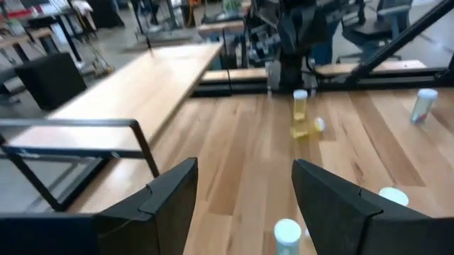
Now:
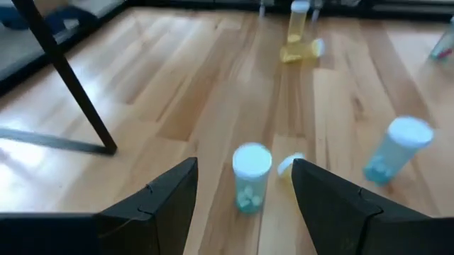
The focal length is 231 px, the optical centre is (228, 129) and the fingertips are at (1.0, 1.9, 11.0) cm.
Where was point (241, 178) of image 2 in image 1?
[280, 243]
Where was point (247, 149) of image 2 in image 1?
[284, 225]
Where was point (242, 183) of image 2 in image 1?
[281, 247]
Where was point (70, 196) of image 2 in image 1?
out of view
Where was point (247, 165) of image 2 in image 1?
[285, 234]
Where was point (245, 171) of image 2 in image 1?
[283, 238]
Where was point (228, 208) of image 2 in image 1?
out of view
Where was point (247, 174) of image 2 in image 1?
[285, 240]
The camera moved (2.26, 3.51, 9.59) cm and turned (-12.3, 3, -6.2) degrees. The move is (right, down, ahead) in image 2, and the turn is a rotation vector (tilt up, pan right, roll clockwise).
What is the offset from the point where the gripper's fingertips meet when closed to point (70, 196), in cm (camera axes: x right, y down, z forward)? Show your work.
In image 1: out of view, so can't triangulate
Depth by eye ≈ 19.9 cm
Right of the camera ≈ -13.8 cm
Down from the camera ≈ 5.9 cm
Offset = (right, down, depth) − fingertips = (-13.8, 5.9, 19.9) − (1.0, 1.9, 11.0) = (-14.8, 4.0, 8.9) cm
Is that point where the fingertips would close? no
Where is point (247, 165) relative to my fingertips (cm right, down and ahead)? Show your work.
In image 1: (285, 234)
Lens distortion: small, but the parallax is too slight for a reliable depth
Depth by eye ≈ 14.8 cm
Right of the camera = (x − centre x) × depth / focal length = (247 − 228) × 14.8 / 231 = 1.2 cm
Down from the camera = (y − centre y) × depth / focal length = (165 − 129) × 14.8 / 231 = 2.3 cm
Offset = (right, down, depth) − fingertips = (1.2, 2.3, 14.8) − (1.0, 1.9, 11.0) = (0.2, 0.4, 3.8) cm
Is that point where the fingertips would close? no
